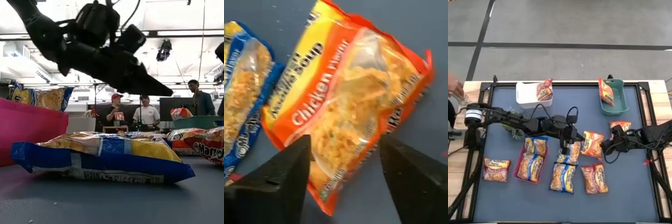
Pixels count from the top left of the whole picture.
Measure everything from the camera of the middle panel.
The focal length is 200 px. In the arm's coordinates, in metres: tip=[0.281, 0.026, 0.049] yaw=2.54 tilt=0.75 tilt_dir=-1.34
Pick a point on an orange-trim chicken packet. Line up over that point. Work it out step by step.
Orange-trim chicken packet: at (350, 106)
Spot straight below the gripper: (372, 143)
Gap right in the picture ~ -0.012 m
Gap up in the picture ~ 0.025 m
Picture right, in the arm's axes = (cos(yaw), sin(yaw)) = (cos(2.54), sin(2.54)) = (-0.824, 0.566)
Picture up, in the arm's axes = (-sin(yaw), cos(yaw)) = (-0.566, -0.824)
Move = gap right * picture right + gap up * picture up = -0.012 * (-0.824, 0.566) + 0.025 * (-0.566, -0.824) = (-0.004, -0.027) m
Target = tip + move = (0.281, 0.026) + (-0.004, -0.027) = (0.277, -0.001) m
Length of the move = sqrt((-0.004)**2 + (-0.027)**2) = 0.027 m
Lined up already (within 0.02 m)? 0.027 >= 0.02, so no
